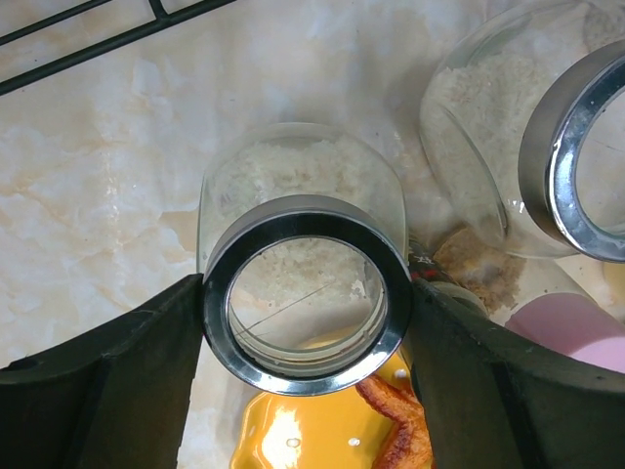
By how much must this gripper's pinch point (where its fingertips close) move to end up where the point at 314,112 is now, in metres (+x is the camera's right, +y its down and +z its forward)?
(0.004, -0.081, 0.066)

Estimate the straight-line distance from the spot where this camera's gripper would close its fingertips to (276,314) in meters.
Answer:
0.108

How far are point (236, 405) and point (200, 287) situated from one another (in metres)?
0.164

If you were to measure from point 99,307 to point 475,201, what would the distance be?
0.210 meters

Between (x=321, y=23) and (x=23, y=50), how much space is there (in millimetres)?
141

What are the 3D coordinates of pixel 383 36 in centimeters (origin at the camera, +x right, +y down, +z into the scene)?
(3.4, -9.7, 20.6)

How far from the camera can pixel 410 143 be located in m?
0.225

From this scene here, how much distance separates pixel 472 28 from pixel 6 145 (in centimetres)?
24.0

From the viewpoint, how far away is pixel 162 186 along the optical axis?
22.1cm

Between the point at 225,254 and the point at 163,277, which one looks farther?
the point at 163,277

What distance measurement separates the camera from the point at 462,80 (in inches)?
6.56

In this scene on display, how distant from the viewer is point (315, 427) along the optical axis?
27.3 centimetres

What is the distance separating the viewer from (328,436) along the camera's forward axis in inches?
10.87

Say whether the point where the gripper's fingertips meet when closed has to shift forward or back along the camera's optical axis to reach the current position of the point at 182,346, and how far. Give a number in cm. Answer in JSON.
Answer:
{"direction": "back", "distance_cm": 2.9}

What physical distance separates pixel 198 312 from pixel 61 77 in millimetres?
147

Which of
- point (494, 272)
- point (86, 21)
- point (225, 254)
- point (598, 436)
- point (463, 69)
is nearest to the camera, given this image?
point (598, 436)

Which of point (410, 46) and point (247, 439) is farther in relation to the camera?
point (247, 439)

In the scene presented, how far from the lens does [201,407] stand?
10.68 inches

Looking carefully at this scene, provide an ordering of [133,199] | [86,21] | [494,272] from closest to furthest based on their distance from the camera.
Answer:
[86,21] < [133,199] < [494,272]

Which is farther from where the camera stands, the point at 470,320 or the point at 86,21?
the point at 86,21

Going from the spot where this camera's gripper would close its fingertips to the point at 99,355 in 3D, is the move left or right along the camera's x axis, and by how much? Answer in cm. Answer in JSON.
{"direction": "left", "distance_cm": 3.8}

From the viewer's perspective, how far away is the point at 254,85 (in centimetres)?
20.8

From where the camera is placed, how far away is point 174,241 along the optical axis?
23.2 cm

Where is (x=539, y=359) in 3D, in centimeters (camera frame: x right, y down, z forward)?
(4.3, 2.4, 8.0)

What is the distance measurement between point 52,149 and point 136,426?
176 mm

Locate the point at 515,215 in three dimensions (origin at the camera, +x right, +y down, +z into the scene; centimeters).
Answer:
(7.3, -0.7, 15.2)

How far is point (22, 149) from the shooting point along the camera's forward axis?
209 millimetres
